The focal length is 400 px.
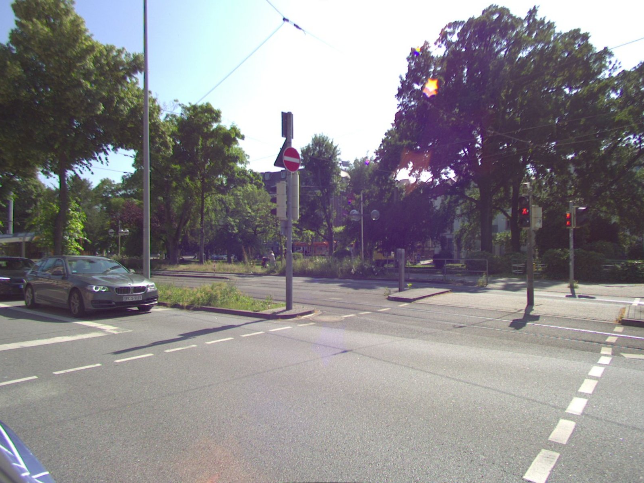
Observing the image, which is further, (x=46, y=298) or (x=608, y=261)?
(x=608, y=261)

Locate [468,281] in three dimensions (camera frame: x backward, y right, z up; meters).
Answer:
(-18.23, 6.69, -1.75)

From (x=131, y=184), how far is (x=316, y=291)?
65779 mm

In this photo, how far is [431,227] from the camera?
29496mm

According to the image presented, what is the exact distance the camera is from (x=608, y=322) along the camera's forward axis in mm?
7886

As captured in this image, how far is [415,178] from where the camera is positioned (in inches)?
1702

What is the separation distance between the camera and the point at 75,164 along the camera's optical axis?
63.7 feet

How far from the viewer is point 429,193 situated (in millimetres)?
36698

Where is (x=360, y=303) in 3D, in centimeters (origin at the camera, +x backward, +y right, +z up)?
(-1168, 111, -174)

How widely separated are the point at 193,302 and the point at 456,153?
87.5 ft

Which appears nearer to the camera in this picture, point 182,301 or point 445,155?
point 182,301

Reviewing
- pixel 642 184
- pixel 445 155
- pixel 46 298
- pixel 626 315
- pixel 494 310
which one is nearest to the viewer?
pixel 626 315

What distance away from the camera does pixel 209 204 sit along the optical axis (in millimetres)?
40077

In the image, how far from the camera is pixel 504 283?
17093 mm

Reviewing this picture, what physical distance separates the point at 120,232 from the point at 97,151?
1241 inches

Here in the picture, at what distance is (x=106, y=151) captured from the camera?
20.6 m

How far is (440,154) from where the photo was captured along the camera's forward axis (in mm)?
32003

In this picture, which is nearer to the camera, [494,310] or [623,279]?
[494,310]

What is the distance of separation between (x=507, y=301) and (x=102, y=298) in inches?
402

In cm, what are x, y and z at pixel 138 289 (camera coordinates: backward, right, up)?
(-988, -448, -114)

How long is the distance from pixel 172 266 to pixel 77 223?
16.9 metres

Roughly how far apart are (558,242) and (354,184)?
28.1 m

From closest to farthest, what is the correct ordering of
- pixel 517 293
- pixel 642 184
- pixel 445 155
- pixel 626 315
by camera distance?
pixel 626 315, pixel 517 293, pixel 445 155, pixel 642 184
